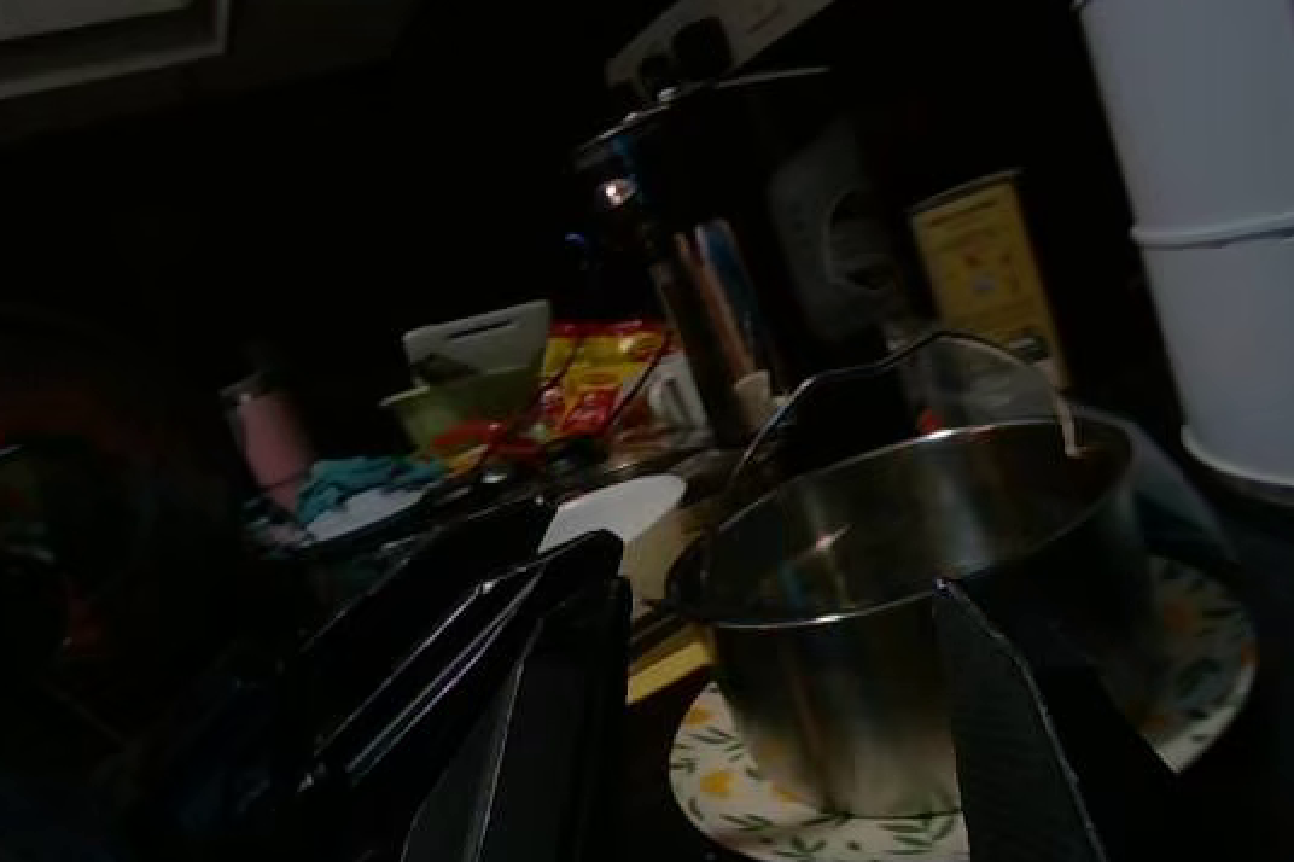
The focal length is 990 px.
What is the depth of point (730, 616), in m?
0.286
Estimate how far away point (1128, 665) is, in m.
0.272
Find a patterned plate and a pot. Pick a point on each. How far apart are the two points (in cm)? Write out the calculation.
Patterned plate: at (730, 802), depth ≈ 30.7 cm
Pot: at (841, 694), depth ≈ 26.8 cm
Gap across the image ≈ 5.2 cm
Depth gap = 30.7 − 26.8 = 3.9 cm
Total distance = √(gap across the image² + depth gap²) = √(5.2² + 3.9²) = 6.5 cm
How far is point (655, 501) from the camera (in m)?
0.535
